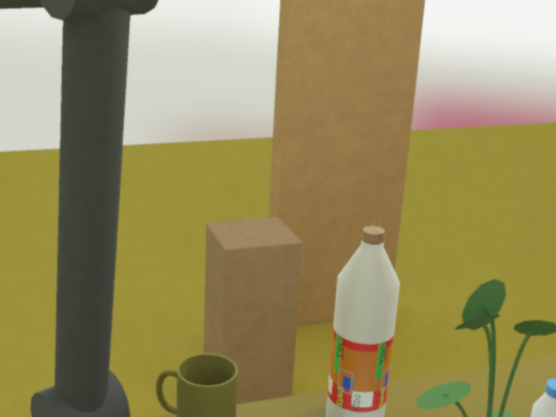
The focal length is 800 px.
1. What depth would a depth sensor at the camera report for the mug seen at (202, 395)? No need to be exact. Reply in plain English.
Seen from the camera, the mug seen at (202, 395) lies at a depth of 1.10 meters.
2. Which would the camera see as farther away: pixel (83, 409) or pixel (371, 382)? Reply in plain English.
Between pixel (83, 409) and pixel (371, 382), the object deeper in the scene is pixel (371, 382).
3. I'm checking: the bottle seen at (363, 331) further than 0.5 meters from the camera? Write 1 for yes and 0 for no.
1
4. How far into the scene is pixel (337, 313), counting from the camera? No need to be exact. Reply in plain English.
The picture puts pixel (337, 313) at a depth of 1.15 meters.
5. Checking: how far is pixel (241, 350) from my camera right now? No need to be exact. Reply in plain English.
The estimated depth of pixel (241, 350) from the camera is 2.50 meters.
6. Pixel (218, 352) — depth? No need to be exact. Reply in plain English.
Looking through the camera, pixel (218, 352) is about 2.51 meters away.
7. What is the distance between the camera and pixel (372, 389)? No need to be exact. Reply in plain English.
The camera is separated from pixel (372, 389) by 1.17 meters.
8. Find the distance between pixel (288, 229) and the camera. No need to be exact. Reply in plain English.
Relative to the camera, pixel (288, 229) sits at a depth of 2.52 meters.
